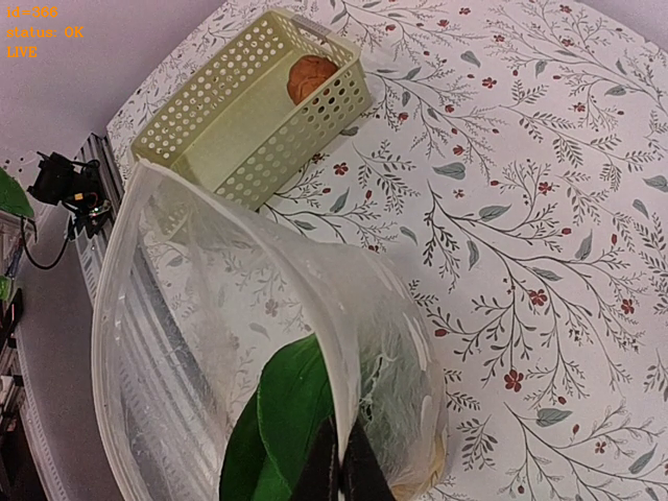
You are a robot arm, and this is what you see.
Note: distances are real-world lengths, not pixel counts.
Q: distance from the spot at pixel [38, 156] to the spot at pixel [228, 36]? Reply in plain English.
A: The straight-line distance between the spot at pixel [38, 156] and the spot at pixel [228, 36] is 40.4 cm.
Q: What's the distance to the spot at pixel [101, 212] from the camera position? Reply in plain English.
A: The camera is separated from the spot at pixel [101, 212] by 54.1 cm.
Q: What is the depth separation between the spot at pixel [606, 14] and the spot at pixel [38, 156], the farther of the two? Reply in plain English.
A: From the camera, the spot at pixel [38, 156] is more distant than the spot at pixel [606, 14] by 11.9 cm.
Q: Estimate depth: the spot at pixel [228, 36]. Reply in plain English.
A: The z-distance from the camera to the spot at pixel [228, 36] is 57.0 cm.
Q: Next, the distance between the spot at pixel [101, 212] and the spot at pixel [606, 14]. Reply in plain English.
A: From the spot at pixel [101, 212] to the spot at pixel [606, 14] it is 85.8 cm.
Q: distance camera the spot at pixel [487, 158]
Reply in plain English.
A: The z-distance from the camera to the spot at pixel [487, 158] is 32.9 cm.
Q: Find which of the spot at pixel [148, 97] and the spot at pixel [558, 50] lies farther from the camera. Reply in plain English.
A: Of the spot at pixel [148, 97] and the spot at pixel [558, 50], the one with the larger depth is the spot at pixel [148, 97].
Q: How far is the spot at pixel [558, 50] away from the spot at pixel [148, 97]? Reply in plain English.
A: The actual distance between the spot at pixel [558, 50] and the spot at pixel [148, 97] is close to 71.6 cm.
